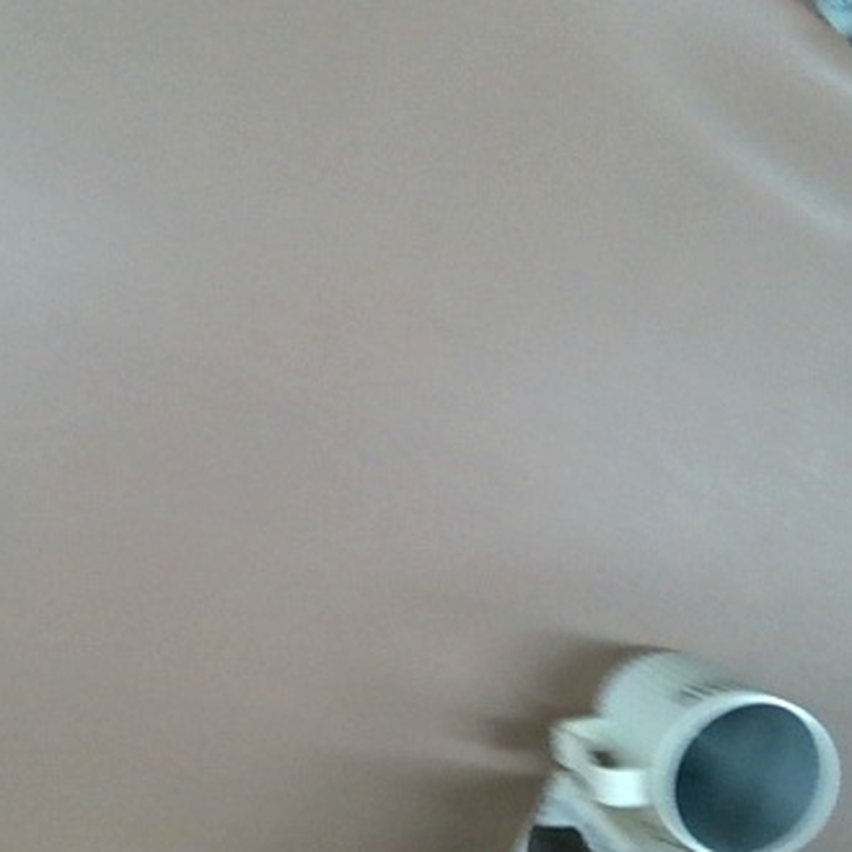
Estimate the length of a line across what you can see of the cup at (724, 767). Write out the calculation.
Physical size ~ 12.3 cm
Edge pixels: (595, 703), (827, 819)
Size in pixels = sqrt((827 - 595)**2 + (819 - 703)**2) = 259 px
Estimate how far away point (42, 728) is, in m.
0.548
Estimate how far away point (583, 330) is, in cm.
54.0
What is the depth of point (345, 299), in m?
0.532
